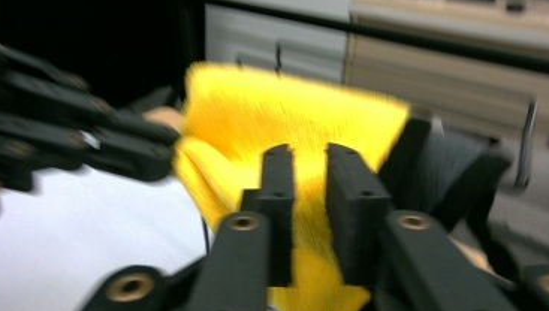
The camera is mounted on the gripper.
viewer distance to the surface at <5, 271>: 38.9 centimetres
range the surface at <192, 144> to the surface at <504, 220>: 152.4 centimetres
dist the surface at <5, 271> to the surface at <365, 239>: 47.5 centimetres
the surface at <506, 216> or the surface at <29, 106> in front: The surface at <29, 106>
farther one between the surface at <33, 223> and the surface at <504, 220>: The surface at <504, 220>
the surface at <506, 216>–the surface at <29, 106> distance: 161.8 centimetres
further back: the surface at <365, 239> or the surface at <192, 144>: The surface at <192, 144>
